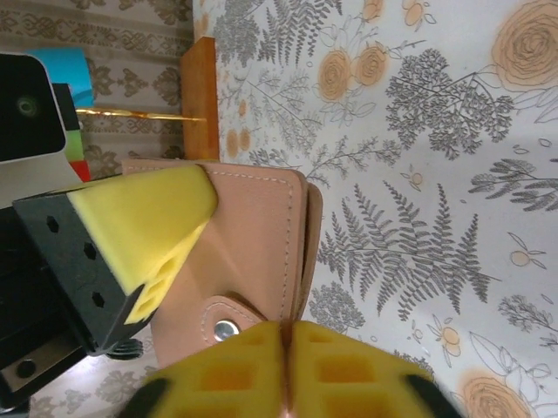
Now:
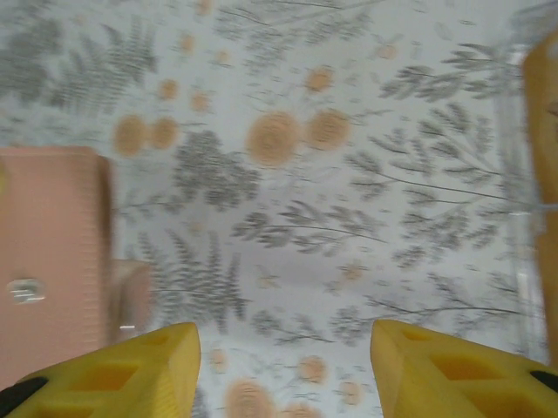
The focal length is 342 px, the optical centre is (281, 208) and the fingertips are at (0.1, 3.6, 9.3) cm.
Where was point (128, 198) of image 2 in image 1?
[338, 148]
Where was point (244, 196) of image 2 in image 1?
[488, 136]
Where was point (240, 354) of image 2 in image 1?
[481, 342]
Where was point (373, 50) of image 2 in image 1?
out of view
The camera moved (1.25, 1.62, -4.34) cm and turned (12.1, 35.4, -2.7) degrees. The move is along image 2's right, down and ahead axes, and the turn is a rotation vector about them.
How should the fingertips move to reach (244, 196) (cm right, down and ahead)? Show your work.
Same point in image 1: (488, 136)
Lens distortion: small
Without the rotation = (488, 136) rotated by (-12.1, -35.4, 2.7) degrees = (255, 220)
Shift in y = 220 - 196 = 24 px
Pixels from centre = 220 - 208 = 12 px
Depth = (focal length * move down - pixels from centre * move ahead) / shift = (342 * 1.62 - 12 * (-4.34)) / 24 = (554.04 - (-52.08)) / 24 = 606.12 / 24 = 25.3 cm
Right of the camera = (x - centre x) * depth / focal length = (244 - 281) * 25.3 / 342 = -2.7 cm
Down from the camera = (y - centre y) * depth / focal length = (196 - 208) * 25.3 / 342 = -0.9 cm
Offset = (right, down, depth) - fingertips = (-2.7, -0.9, 25.3) - (0.1, 3.6, 9.3) = (-2.8, -4.5, 16.0) cm
Between the fingers? no
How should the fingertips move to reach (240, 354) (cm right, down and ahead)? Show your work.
Same point in image 1: (481, 342)
Lens distortion: small
Without the rotation = (481, 342) rotated by (-12.1, -35.4, 2.7) degrees = (250, 413)
Shift in y = 413 - 354 = 59 px
Pixels from centre = 413 - 208 = 205 px
Depth = (focal length * move down - pixels from centre * move ahead) / shift = (342 * 1.62 - 205 * (-4.34)) / 59 = (554.04 - (-889.7)) / 59 = 1443.74 / 59 = 24.5 cm
Right of the camera = (x - centre x) * depth / focal length = (240 - 281) * 24.5 / 342 = -2.9 cm
Down from the camera = (y - centre y) * depth / focal length = (354 - 208) * 24.5 / 342 = 10.5 cm
Offset = (right, down, depth) - fingertips = (-2.9, 10.5, 24.5) - (0.1, 3.6, 9.3) = (-3.0, 6.9, 15.2) cm
Between the fingers? no
